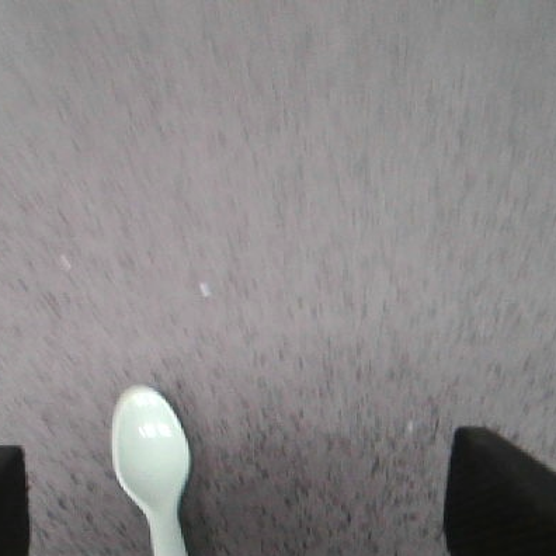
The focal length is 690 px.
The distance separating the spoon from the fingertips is 8 inches.
